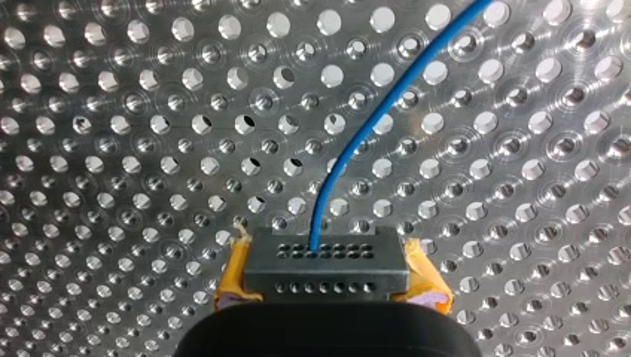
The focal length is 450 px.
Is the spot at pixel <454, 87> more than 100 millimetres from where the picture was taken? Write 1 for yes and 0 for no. 1
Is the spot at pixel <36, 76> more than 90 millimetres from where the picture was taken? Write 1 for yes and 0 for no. 1
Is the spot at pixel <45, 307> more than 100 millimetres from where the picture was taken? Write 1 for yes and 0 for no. 1
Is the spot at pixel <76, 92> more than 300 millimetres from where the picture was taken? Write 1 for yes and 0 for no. 0
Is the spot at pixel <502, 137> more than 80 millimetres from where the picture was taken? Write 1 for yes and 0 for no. 1
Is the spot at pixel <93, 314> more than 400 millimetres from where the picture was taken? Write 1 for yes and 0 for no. 0
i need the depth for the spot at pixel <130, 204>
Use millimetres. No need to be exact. 228
